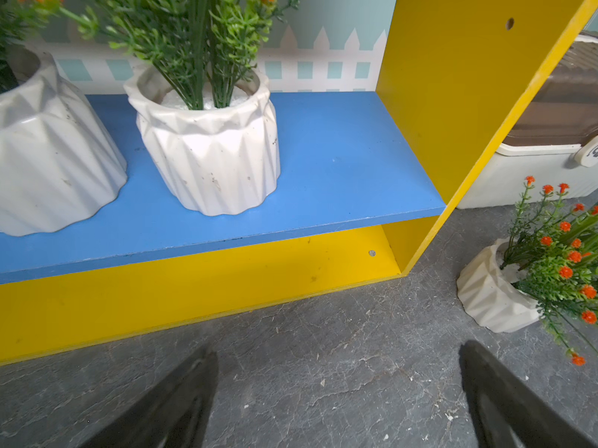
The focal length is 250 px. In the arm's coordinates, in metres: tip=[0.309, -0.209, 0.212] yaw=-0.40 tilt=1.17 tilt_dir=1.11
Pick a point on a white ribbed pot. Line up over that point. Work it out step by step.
White ribbed pot: pixel (51, 164)
Going straight down, the gripper lands at: (308, 409)
Error right in the image ≈ -0.171 m
Error up in the image ≈ 0.098 m
Image right, in the arm's axes = (cos(yaw), sin(yaw)) = (cos(-0.40), sin(-0.40)) = (0.921, -0.389)
Image up, in the arm's axes = (-sin(yaw), cos(yaw)) = (0.389, 0.921)
Move = error right * image right + error up * image up = -0.171 * (0.921, -0.389) + 0.098 * (0.389, 0.921) = (-0.119, 0.157) m
Goal = tip + move = (0.309, -0.209) + (-0.119, 0.157) = (0.190, -0.052) m
Length of the move = sqrt((-0.119)^2 + 0.157^2) = 0.197 m
Lined up to begin with (within 0.02 m)? 0.197 >= 0.02, so no
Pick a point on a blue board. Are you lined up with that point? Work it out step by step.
Blue board: pixel (354, 181)
Going straight down, the gripper lands at: (308, 409)
Error right in the image ≈ 0.026 m
Error up in the image ≈ 0.156 m
Image right, in the arm's axes = (cos(yaw), sin(yaw)) = (cos(-0.40), sin(-0.40)) = (0.921, -0.389)
Image up, in the arm's axes = (-sin(yaw), cos(yaw)) = (0.389, 0.921)
Move = error right * image right + error up * image up = 0.026 * (0.921, -0.389) + 0.156 * (0.389, 0.921) = (0.085, 0.134) m
Goal = tip + move = (0.309, -0.209) + (0.085, 0.134) = (0.394, -0.075) m
Length of the move = sqrt(0.085^2 + 0.134^2) = 0.159 m
Lined up (within 0.02 m)? 0.159 >= 0.02, so no
